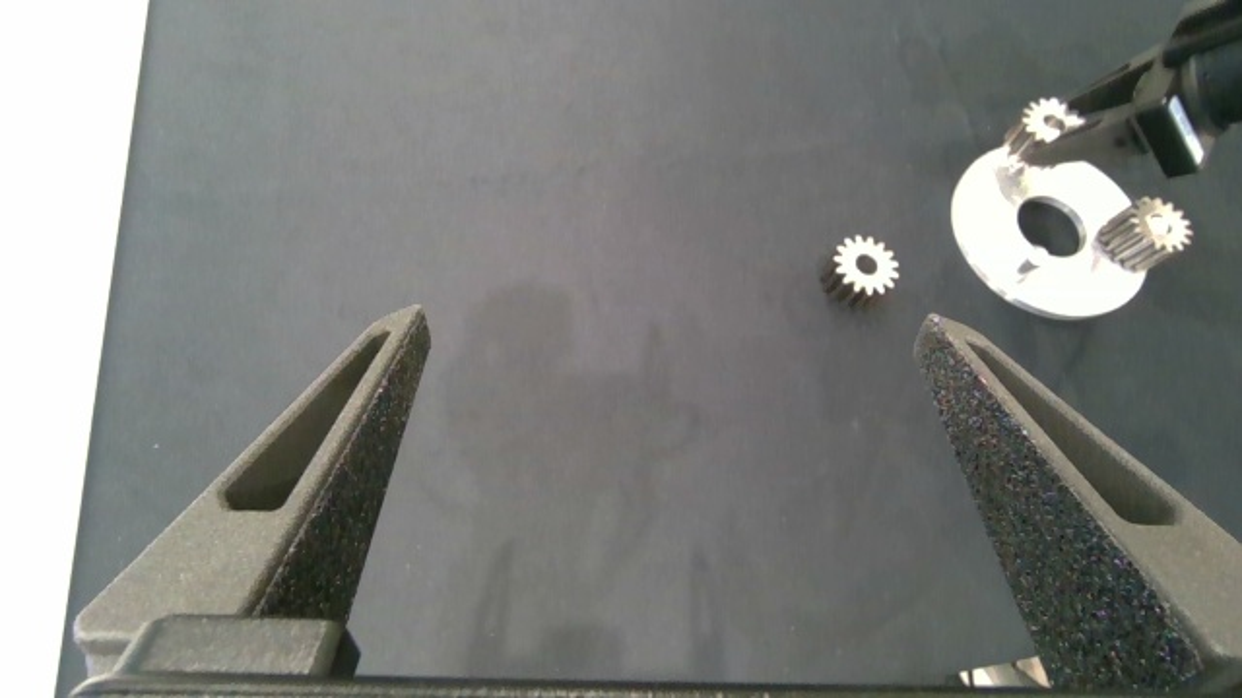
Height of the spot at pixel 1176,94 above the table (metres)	0.124
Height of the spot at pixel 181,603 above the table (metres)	0.292
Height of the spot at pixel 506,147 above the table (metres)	0.000
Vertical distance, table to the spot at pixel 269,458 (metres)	0.278
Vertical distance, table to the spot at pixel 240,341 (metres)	0.000
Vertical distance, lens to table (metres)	0.364
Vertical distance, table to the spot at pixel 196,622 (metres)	0.295
